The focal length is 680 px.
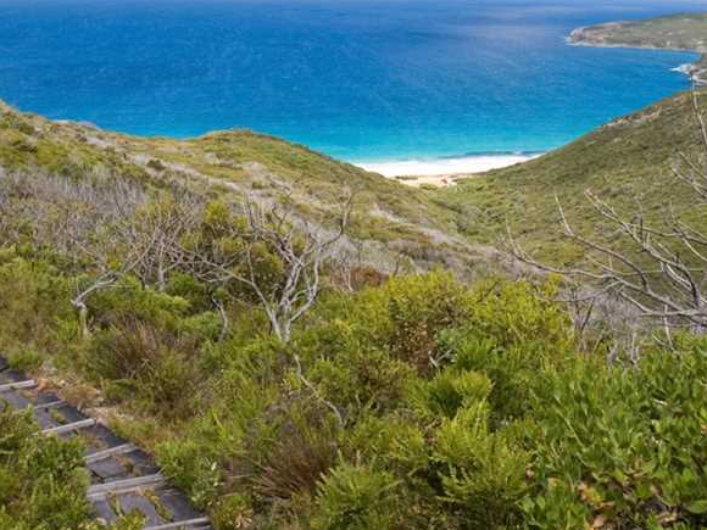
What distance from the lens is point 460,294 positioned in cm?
675

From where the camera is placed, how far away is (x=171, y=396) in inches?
268

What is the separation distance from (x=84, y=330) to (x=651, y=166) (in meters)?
61.7

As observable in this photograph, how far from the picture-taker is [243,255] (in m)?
11.6

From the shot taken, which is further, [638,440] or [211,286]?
[211,286]

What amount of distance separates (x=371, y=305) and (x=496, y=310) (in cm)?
120

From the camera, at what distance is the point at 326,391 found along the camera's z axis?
5741mm

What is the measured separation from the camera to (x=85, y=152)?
109 ft

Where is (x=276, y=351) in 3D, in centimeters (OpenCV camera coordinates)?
(-82, 91, 719)

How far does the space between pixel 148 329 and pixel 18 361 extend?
1435mm

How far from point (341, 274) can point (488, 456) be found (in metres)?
9.37

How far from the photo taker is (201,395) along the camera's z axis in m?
6.86

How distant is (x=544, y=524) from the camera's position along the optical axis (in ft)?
9.91

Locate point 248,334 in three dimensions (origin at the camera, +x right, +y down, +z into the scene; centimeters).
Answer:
(-134, 87, 855)

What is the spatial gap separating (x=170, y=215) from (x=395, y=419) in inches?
291

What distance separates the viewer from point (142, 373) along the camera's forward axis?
22.9 feet

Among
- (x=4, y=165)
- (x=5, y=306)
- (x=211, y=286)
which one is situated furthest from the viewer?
(x=4, y=165)

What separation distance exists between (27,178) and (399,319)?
50.7 ft

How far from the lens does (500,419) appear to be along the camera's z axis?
4805 millimetres

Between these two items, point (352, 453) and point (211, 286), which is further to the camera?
point (211, 286)

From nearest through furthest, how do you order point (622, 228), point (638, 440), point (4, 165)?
point (638, 440)
point (622, 228)
point (4, 165)

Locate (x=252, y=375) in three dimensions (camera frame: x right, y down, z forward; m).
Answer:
(-1.02, 1.12, 6.89)

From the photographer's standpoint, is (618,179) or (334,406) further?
(618,179)
